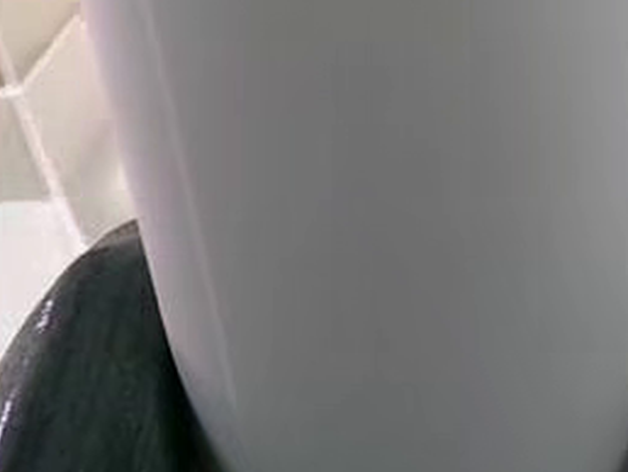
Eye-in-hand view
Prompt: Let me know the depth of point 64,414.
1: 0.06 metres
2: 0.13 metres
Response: 1

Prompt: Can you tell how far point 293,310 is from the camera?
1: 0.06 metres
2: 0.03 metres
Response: 1

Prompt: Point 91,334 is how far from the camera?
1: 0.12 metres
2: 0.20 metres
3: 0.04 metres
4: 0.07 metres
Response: 4

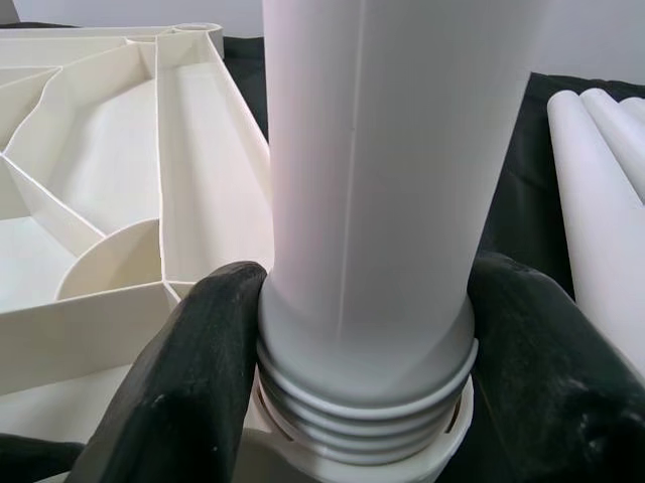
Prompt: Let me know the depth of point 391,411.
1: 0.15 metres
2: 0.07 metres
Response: 2

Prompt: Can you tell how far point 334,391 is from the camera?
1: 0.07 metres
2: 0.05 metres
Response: 1

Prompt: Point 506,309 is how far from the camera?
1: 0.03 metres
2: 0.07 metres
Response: 2

